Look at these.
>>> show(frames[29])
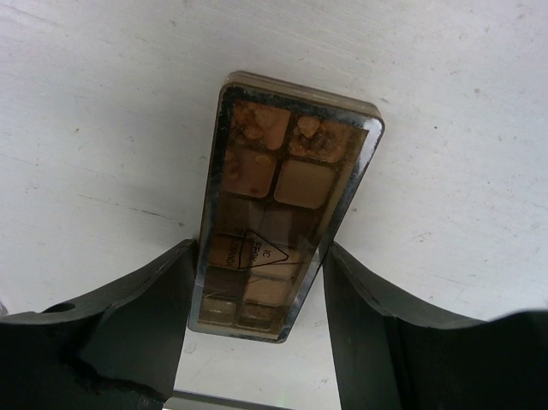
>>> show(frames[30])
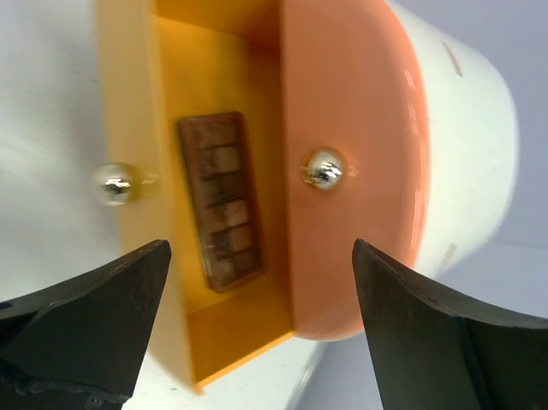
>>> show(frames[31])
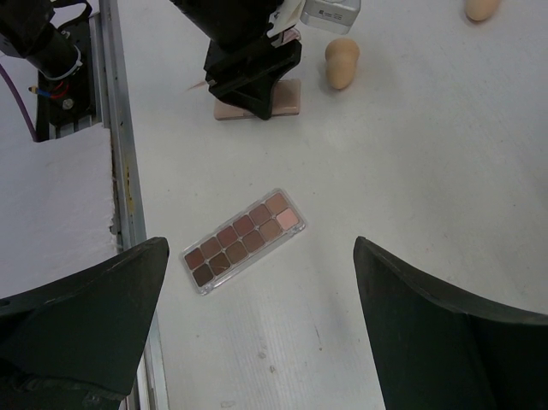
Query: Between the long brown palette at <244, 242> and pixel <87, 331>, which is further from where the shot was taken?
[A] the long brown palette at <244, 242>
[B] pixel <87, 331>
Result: A
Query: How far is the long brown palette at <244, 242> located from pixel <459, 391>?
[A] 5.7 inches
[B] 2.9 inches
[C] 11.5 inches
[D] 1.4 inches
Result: C
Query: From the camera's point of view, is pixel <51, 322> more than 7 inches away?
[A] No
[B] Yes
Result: A
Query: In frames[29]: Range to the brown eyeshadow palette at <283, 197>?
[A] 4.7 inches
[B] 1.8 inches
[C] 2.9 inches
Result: A
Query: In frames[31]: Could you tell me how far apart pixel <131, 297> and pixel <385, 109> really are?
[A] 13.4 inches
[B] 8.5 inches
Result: A
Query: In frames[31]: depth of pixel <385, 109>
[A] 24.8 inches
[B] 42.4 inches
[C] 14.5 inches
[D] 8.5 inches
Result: C
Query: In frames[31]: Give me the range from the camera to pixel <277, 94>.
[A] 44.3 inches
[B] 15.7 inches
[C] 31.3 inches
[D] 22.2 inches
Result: B
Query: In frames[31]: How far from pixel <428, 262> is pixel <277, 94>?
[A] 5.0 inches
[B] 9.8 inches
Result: B
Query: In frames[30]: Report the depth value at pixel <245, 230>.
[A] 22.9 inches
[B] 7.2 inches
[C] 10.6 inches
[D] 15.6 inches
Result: C
